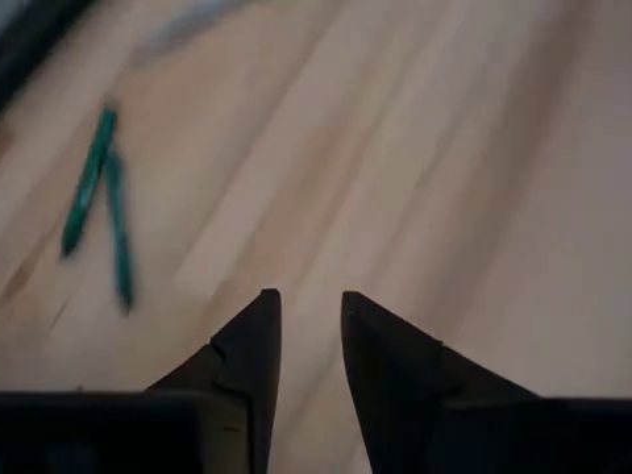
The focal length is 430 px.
Depth of the spot at column 361, row 324 from the viewer? [inches] No need to be exact. Return JSON.
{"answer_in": 3}
Depth of the spot at column 316, row 371 from the viewer? [inches] No need to be exact. Return JSON.
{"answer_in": 8}
Depth of the spot at column 356, row 57 from the viewer? [inches] No need to be exact. Return JSON.
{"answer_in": 11}
Depth of the spot at column 570, row 298 from the viewer? [inches] No need to be exact. Return JSON.
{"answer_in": 10}
Depth of the spot at column 464, row 169 from the viewer? [inches] No need to be exact. Return JSON.
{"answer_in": 10}
Depth of the spot at column 161, row 342 from the viewer? [inches] No need to be exact. Return JSON.
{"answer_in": 8}
How far would I have to move to get from the spot at column 448, row 378 to the spot at column 464, row 169 in a straight line? [inches] No need to be exact. Return JSON.
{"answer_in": 8}
